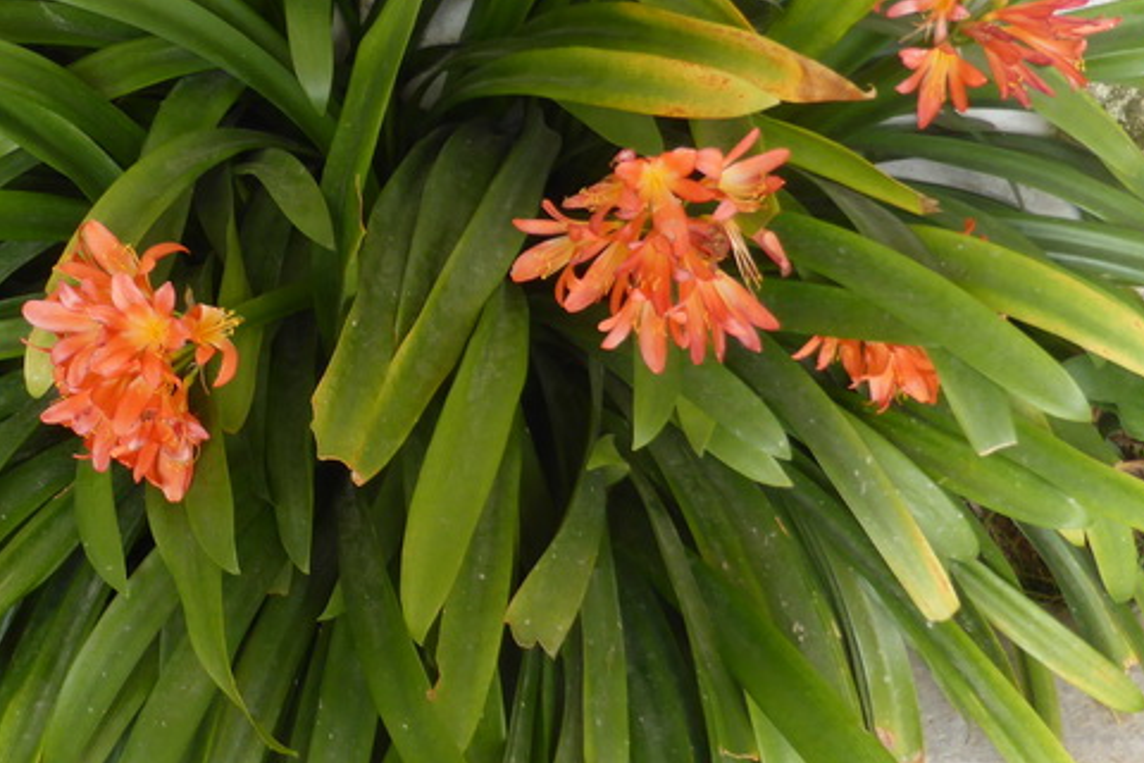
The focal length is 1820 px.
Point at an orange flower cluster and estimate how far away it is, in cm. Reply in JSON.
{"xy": [666, 249], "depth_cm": 86.7}
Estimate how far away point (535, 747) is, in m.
1.081
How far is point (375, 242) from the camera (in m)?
1.024
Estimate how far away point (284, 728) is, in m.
1.088
